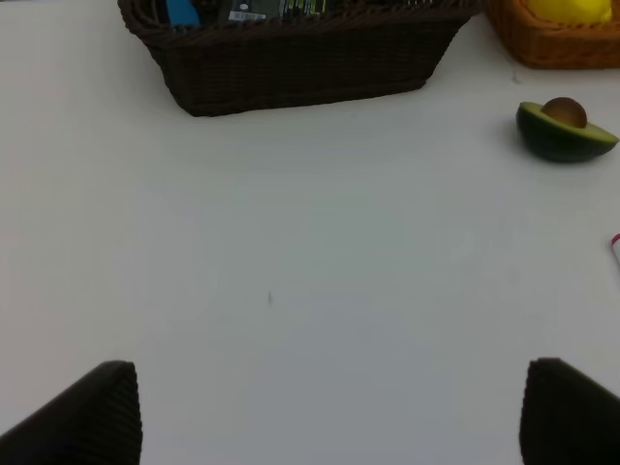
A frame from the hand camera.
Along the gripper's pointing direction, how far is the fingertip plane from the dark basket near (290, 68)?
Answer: 41.7cm
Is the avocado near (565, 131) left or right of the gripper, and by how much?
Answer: Right 20.8cm
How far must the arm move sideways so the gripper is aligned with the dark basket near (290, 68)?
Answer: Left 2.2cm
